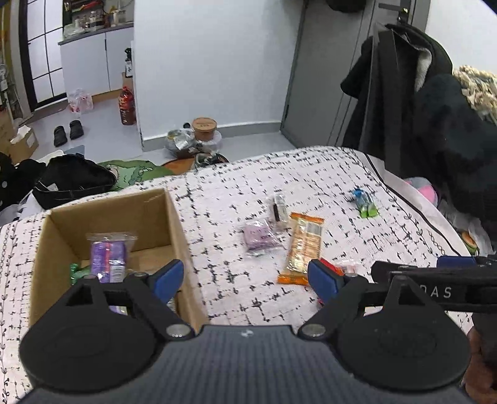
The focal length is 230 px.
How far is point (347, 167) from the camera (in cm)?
44.2
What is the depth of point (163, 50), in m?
0.940
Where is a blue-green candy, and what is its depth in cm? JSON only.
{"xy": [365, 203], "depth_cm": 35.1}
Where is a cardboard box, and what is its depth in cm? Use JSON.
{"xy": [174, 218], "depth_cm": 22.9}
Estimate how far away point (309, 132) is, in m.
1.308
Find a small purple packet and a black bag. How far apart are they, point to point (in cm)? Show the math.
Small purple packet: at (257, 236), depth ≈ 29.7 cm
Black bag: at (75, 181), depth ≈ 78.2 cm
Gap in the image plane ≈ 75.8 cm
Depth gap = 78.2 - 29.7 = 48.5 cm
Total distance = √(gap in the image plane² + depth gap²) = √(75.8² + 48.5²) = 90.0 cm
